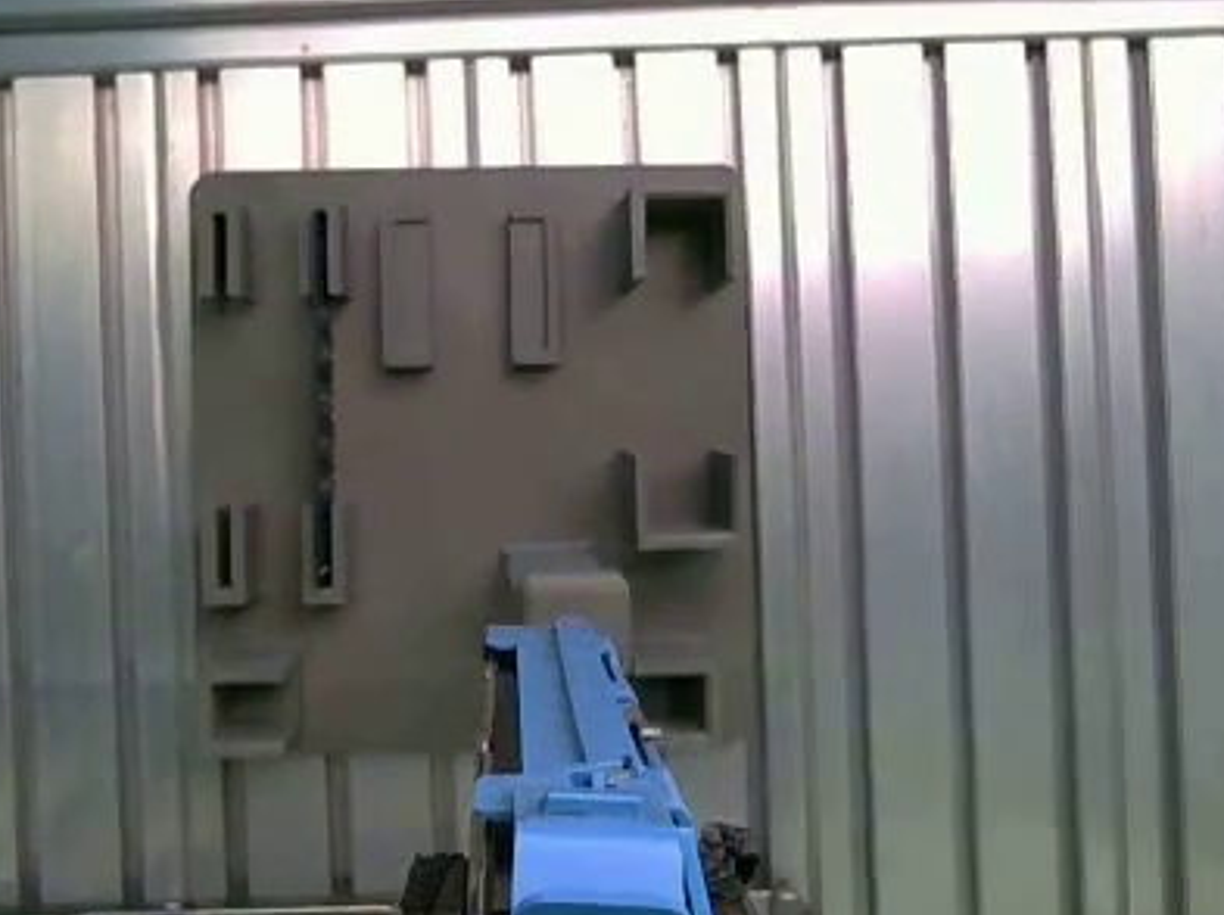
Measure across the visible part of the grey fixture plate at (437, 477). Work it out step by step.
Physical size ≈ 21.2 cm
Opposite edges: (466, 170), (475, 739)
Apparent size = √((475 − 466)² + (739 − 170)²) = 569 px
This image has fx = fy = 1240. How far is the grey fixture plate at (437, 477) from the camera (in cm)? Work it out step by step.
Distance from the camera = focal length × physical size ÷ apparent size = 1240 × 21.2 ÷ 569 = 46.2 cm
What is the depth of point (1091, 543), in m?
0.468
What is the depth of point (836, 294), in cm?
47.1
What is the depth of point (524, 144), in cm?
47.0
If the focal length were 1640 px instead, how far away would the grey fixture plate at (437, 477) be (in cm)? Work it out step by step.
Distance from the camera = focal length × physical size ÷ apparent size = 1640 × 21.2 ÷ 569 = 61.1 cm
